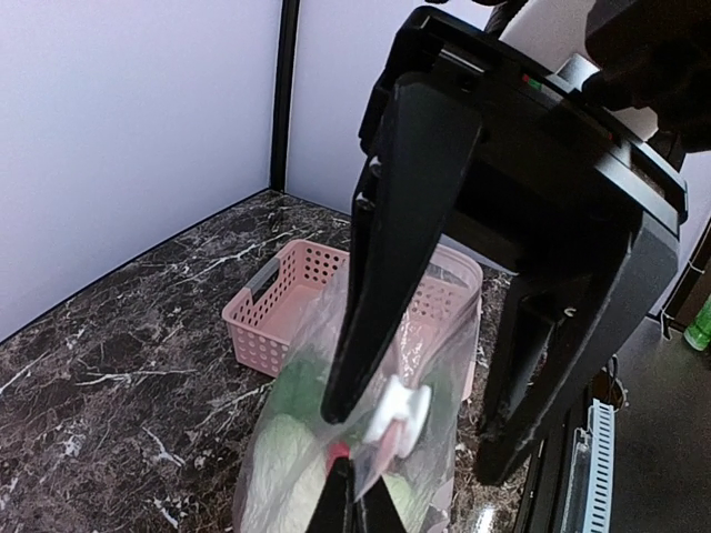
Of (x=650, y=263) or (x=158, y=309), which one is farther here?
(x=158, y=309)

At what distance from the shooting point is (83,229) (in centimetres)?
53.7

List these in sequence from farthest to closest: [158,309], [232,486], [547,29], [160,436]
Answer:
[158,309] → [160,436] → [232,486] → [547,29]

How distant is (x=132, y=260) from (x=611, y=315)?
0.71m

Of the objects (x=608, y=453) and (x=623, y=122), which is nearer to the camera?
(x=623, y=122)

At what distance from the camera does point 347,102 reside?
32.22 inches

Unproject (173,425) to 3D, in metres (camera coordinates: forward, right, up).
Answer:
(0.381, -0.197, -0.180)

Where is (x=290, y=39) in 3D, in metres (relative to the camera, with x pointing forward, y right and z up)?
(0.786, -0.132, 0.542)

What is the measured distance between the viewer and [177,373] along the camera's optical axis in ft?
1.46

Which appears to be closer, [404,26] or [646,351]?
[404,26]

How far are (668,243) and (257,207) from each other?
32.73 inches

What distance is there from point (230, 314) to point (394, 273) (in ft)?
1.28

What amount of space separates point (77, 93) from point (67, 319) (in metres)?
0.35

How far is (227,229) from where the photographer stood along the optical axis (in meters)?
0.75

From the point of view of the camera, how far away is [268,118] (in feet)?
2.88

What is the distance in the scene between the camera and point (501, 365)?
0.11 m

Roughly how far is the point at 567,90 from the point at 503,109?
0.98 inches

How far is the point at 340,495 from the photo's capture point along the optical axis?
0.07m

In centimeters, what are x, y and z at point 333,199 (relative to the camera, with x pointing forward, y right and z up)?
(95.3, -3.1, 17.4)

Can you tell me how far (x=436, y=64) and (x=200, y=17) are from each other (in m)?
0.71

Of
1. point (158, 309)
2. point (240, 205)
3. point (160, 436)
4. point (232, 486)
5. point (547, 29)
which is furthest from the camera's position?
point (240, 205)

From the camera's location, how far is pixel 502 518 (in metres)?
0.33

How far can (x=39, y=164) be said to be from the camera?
1.389ft
